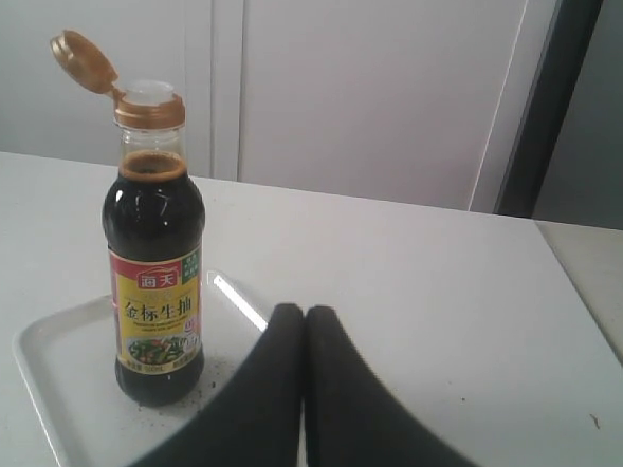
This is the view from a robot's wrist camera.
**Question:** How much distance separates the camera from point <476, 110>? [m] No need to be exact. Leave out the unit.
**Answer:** 1.01

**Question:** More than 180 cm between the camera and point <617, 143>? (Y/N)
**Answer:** N

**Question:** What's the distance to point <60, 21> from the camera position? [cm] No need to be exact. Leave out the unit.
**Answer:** 107

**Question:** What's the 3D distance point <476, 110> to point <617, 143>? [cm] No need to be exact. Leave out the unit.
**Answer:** 24

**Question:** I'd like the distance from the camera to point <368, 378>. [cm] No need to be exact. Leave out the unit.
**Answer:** 9

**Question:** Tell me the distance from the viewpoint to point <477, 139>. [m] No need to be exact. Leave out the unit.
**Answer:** 1.04

